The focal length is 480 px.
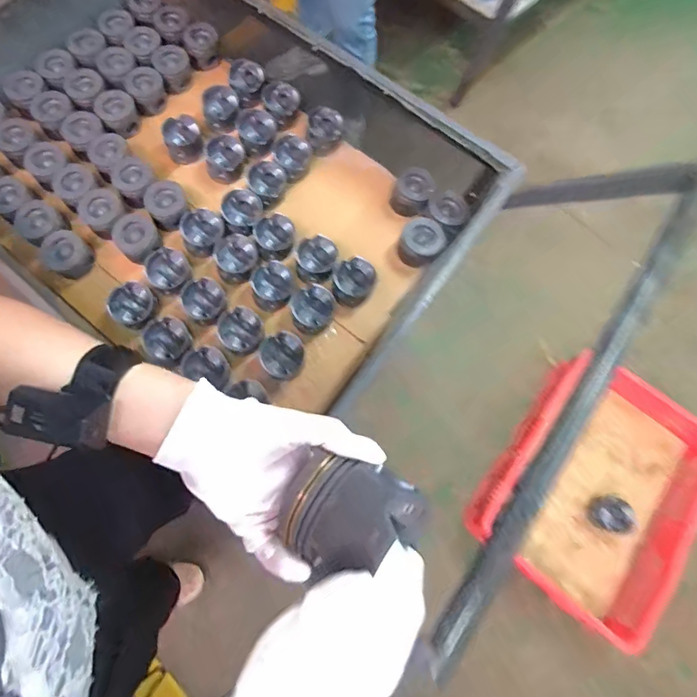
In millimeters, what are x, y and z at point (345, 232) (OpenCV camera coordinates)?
(-11, -272, 1069)

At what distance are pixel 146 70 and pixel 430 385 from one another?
1.03 meters

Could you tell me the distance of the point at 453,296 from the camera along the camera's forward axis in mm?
1222

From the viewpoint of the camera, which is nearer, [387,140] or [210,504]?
[210,504]

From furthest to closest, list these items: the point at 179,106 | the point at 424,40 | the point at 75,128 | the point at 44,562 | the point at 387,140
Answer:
the point at 424,40 → the point at 387,140 → the point at 179,106 → the point at 75,128 → the point at 44,562

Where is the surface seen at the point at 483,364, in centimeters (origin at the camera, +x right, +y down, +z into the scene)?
(31.8, 2.7, 122.1)

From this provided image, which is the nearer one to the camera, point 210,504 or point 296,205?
point 210,504

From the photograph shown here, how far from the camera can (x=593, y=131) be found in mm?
1737

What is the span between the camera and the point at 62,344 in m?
0.35

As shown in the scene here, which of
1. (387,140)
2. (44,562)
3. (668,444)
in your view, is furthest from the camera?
(668,444)

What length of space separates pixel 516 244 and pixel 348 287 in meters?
0.45

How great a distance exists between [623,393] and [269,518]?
4.650 feet

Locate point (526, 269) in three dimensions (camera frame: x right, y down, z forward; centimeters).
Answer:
(41.5, -19.9, 117.2)

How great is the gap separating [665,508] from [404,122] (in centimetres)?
126.6

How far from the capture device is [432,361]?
124.4cm

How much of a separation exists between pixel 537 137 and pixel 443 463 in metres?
1.31

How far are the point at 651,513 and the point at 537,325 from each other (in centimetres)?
71.6

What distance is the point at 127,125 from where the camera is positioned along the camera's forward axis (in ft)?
3.36

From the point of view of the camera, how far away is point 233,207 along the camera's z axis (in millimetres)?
985

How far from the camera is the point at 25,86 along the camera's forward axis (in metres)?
0.93

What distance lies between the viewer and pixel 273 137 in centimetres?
103.3

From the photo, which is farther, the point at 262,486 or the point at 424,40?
the point at 424,40

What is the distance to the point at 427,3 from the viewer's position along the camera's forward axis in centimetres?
183.0
